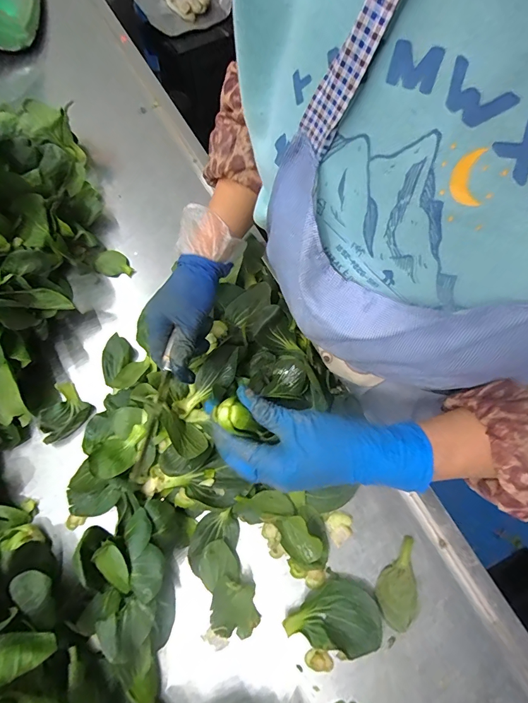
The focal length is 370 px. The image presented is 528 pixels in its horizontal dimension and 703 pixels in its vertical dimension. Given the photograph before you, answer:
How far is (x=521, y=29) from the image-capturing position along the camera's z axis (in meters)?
0.14

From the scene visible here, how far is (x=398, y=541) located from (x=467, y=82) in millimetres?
436

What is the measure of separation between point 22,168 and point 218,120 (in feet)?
1.01

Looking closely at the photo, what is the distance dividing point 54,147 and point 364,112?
52.3 centimetres

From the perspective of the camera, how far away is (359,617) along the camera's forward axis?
396mm

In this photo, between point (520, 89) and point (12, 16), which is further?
point (12, 16)

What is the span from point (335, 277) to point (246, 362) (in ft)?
0.76

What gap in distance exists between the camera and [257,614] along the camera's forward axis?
1.357ft

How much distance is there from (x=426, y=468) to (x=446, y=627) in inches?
10.26

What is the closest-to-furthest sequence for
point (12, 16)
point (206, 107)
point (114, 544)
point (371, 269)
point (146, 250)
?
1. point (371, 269)
2. point (114, 544)
3. point (146, 250)
4. point (12, 16)
5. point (206, 107)

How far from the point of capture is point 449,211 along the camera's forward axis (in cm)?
18.7

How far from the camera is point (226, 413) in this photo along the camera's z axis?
11.05 inches

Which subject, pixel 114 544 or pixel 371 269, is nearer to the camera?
pixel 371 269

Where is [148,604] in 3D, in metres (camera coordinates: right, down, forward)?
(-0.113, 0.246, 0.363)

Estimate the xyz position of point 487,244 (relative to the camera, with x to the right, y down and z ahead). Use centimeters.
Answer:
(11.1, -5.3, 18.6)

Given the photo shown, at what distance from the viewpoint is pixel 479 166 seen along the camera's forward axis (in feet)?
0.56

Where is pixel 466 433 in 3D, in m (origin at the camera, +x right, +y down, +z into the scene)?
(0.156, 0.064, 0.288)

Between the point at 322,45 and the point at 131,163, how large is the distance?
51.9cm

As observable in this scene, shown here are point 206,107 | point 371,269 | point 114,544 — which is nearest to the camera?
point 371,269

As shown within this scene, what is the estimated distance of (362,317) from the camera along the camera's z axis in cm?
24.4

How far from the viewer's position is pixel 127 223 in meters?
0.58

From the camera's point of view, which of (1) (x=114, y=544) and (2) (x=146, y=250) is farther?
(2) (x=146, y=250)

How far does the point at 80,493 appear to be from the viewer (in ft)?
1.46
